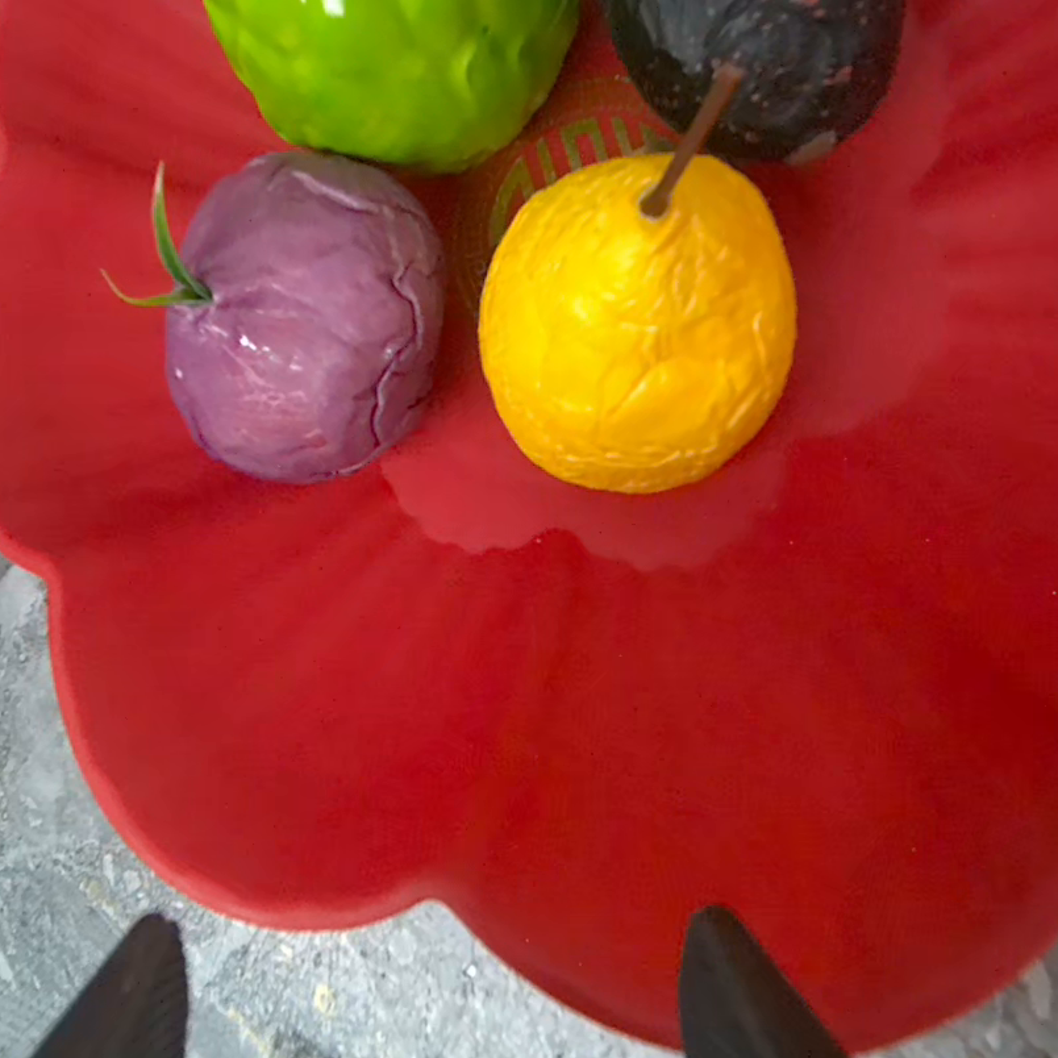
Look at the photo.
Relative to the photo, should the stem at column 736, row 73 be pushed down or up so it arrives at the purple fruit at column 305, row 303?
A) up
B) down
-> B) down
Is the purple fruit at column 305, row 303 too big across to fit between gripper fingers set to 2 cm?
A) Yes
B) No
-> A) Yes
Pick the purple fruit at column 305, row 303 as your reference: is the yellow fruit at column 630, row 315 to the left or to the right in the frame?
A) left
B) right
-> B) right
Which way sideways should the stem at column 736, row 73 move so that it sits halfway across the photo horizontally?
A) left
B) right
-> A) left
